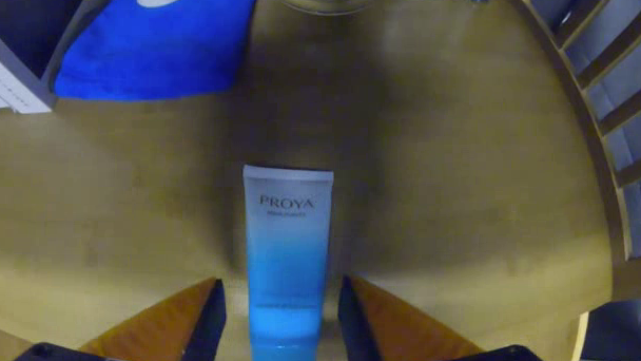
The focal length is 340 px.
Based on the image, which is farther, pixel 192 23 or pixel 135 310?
pixel 192 23

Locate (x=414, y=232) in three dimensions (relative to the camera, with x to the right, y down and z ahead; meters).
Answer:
(0.052, 0.033, 0.180)

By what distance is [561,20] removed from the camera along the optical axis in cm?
21.5

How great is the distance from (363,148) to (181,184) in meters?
0.10

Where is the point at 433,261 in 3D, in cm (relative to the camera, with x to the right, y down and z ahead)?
(6.2, 5.2, 17.5)

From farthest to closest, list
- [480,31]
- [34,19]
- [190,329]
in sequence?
[480,31]
[34,19]
[190,329]

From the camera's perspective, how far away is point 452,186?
19.1 centimetres

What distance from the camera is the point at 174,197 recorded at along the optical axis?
0.17 meters

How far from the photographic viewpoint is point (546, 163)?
0.20m

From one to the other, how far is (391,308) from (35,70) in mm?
266

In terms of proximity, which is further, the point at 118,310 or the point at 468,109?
the point at 468,109

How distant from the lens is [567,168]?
0.668 feet

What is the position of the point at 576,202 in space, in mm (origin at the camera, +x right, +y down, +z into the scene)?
(188, 24, 195)

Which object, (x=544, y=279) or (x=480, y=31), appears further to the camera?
(x=480, y=31)

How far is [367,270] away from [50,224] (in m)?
0.19

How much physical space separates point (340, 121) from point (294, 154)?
36 mm

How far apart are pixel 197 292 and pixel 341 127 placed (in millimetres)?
130

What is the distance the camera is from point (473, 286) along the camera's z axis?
172 mm

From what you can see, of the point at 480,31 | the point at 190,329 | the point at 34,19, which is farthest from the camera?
the point at 480,31

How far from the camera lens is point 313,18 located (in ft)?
0.74

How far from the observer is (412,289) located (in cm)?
16.9

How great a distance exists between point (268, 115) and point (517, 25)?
26.3 cm

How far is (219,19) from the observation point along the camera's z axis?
0.20 meters
